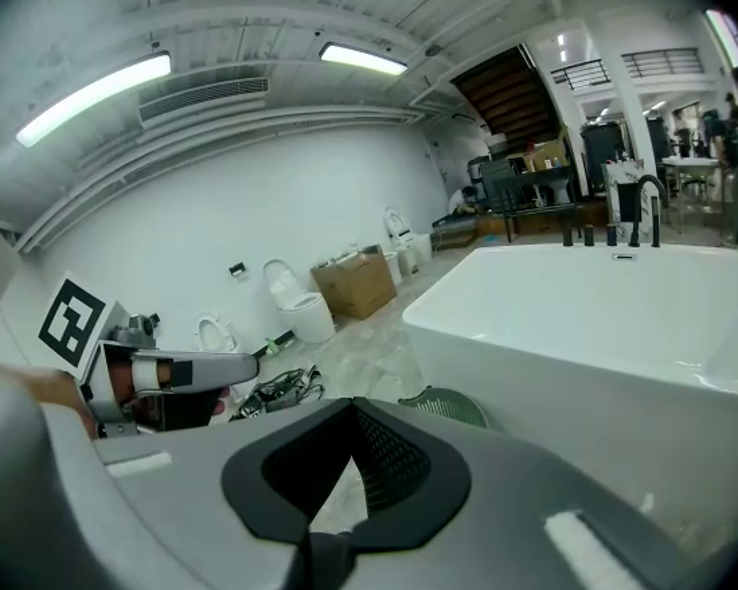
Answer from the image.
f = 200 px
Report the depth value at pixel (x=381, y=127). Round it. 3.1 m.
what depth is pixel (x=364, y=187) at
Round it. 3.0 m.
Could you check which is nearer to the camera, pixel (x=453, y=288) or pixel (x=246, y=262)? Pixel (x=453, y=288).
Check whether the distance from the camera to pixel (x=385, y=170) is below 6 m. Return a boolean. True
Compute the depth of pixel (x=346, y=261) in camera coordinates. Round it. 2.0 m.
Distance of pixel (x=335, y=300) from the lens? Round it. 2.4 m.
